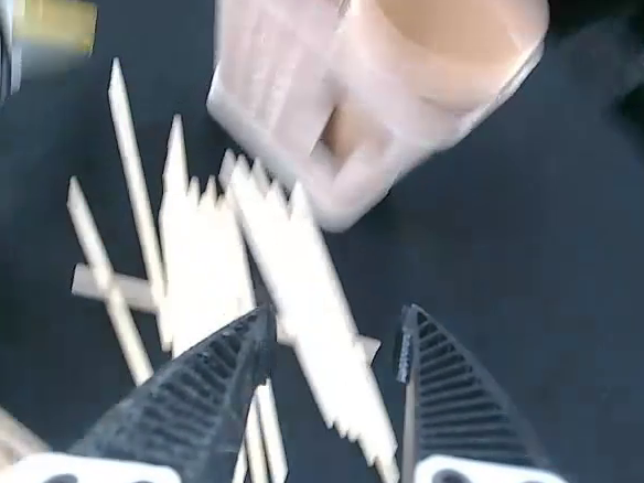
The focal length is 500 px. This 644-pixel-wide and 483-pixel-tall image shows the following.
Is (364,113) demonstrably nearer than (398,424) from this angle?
Yes

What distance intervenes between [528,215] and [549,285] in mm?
55

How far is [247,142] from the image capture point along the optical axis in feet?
1.14

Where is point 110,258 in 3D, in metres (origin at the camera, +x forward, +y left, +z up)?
(0.313, 0.133, -0.011)

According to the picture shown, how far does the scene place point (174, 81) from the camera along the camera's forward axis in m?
0.34

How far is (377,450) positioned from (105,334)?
189 mm

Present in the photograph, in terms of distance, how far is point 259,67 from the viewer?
0.921 ft

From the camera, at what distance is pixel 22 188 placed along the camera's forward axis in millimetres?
307

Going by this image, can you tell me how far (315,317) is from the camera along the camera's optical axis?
0.34 m

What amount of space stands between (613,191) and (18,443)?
46.0 cm

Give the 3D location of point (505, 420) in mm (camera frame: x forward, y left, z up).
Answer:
(92, -33, -32)

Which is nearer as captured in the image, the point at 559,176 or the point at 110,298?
the point at 110,298

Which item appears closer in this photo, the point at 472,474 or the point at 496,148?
the point at 472,474

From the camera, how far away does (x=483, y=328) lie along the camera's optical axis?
365 mm

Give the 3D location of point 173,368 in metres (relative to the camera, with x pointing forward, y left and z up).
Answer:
(0.105, 0.031, -0.027)

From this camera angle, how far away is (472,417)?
3.64 inches

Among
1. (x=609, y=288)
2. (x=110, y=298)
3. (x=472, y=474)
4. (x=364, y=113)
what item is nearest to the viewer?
(x=472, y=474)

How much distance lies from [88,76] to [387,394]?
291mm

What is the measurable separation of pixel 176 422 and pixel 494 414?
0.06 metres

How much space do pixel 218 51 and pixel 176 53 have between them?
0.214 feet

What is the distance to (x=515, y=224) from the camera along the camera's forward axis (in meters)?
0.39

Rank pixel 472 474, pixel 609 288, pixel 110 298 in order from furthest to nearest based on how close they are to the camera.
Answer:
pixel 609 288 → pixel 110 298 → pixel 472 474

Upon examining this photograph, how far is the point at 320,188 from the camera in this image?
34.9 cm
